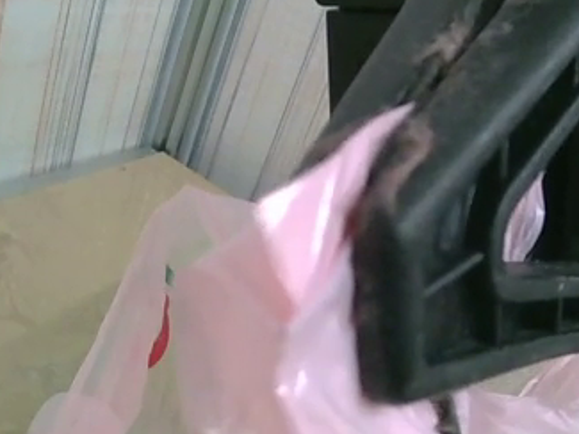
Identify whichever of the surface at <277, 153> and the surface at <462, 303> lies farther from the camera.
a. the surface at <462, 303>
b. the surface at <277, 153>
b
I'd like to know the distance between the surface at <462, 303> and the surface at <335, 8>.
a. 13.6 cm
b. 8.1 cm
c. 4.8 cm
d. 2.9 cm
b
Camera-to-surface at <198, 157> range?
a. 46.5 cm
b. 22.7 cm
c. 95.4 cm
c
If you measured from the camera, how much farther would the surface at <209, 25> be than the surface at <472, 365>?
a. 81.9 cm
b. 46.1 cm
a
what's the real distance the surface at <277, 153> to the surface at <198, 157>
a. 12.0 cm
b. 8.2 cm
a
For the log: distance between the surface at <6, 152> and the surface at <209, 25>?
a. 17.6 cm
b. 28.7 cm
b
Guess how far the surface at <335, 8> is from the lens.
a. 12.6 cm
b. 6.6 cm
a
